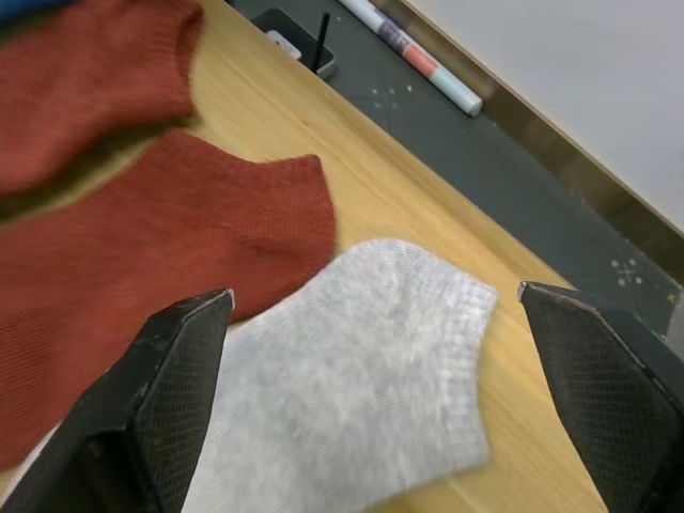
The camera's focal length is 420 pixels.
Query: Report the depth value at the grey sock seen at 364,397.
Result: approx. 17.0 cm
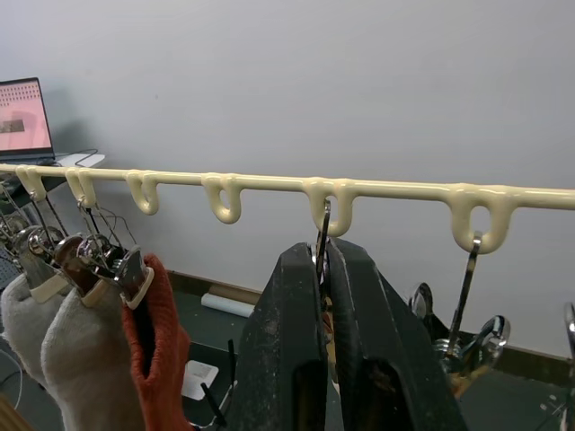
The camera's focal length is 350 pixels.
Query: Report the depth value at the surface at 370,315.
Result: approx. 6.7 cm
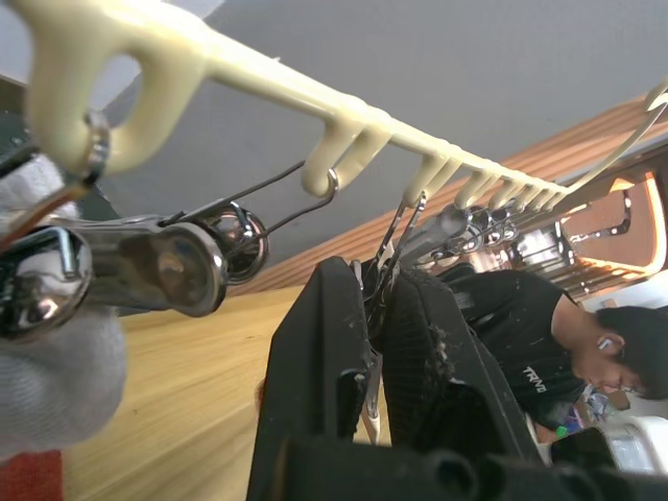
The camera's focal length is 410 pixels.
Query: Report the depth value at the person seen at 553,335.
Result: approx. 96.9 cm
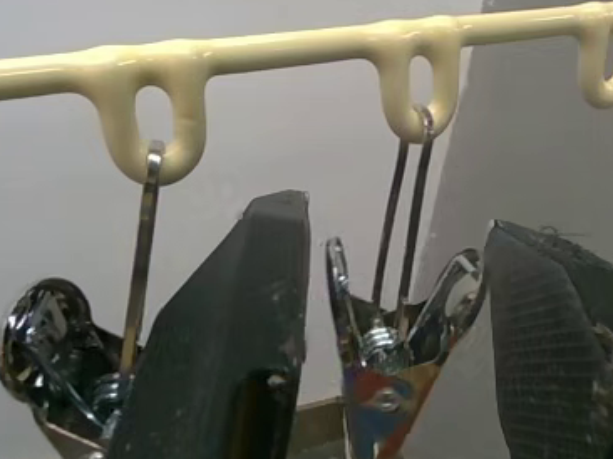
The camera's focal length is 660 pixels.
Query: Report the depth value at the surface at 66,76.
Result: approx. 9.4 cm
